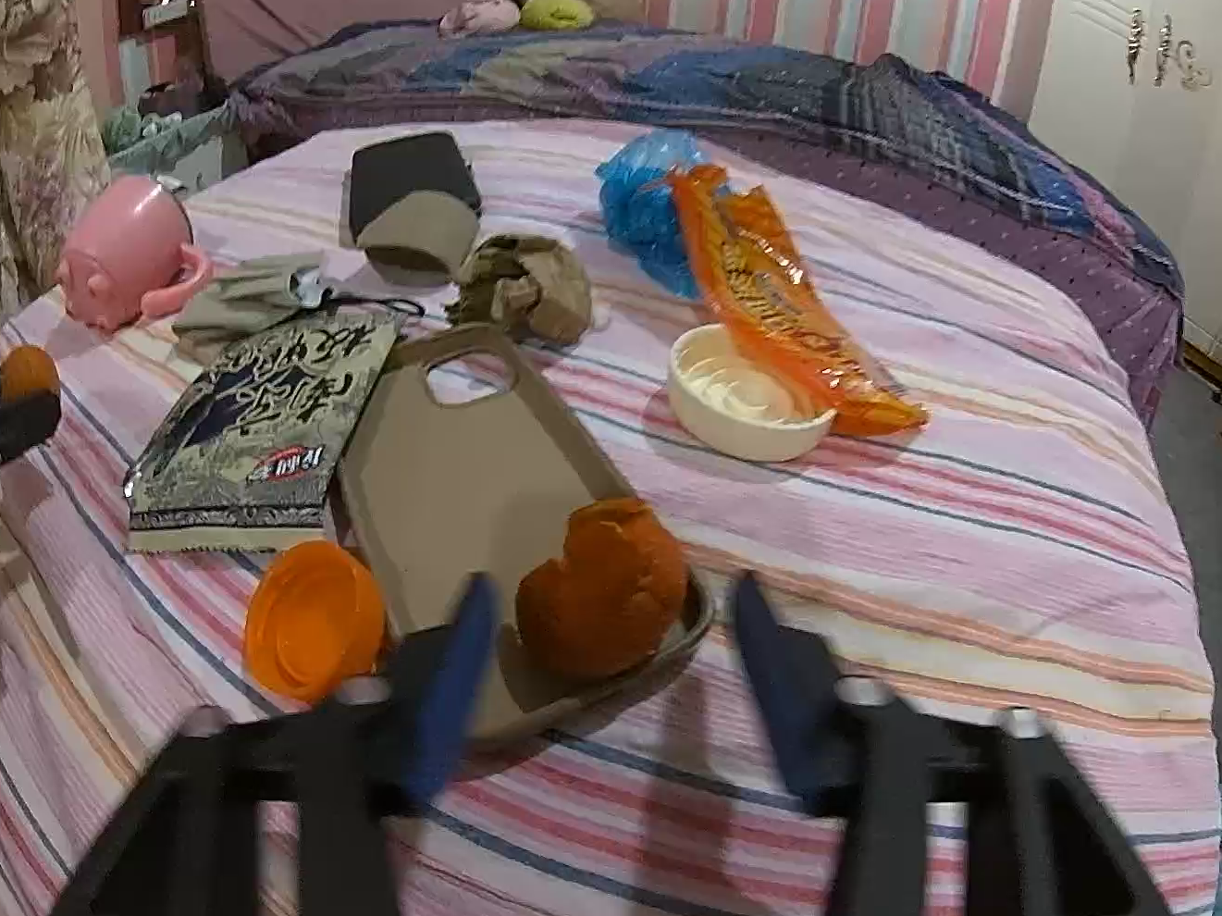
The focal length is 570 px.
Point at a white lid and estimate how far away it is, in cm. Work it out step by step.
Pixel: (741, 400)
Edge pixels: (670, 352), (803, 455)
Span in pixels = √((803 − 670)² + (455 − 352)²) = 168 px
Physical span ≈ 5.8 cm
Distance = focal length × physical span ÷ span in pixels = 570 × 5.8 ÷ 168 = 19.7 cm
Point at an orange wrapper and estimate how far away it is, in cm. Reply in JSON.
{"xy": [783, 316], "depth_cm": 21.9}
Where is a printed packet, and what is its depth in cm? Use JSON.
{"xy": [266, 427], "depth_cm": 16.6}
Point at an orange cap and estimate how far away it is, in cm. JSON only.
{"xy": [313, 622], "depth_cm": 12.0}
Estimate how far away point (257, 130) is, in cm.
109.0
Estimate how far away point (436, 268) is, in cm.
25.5
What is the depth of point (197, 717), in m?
0.063
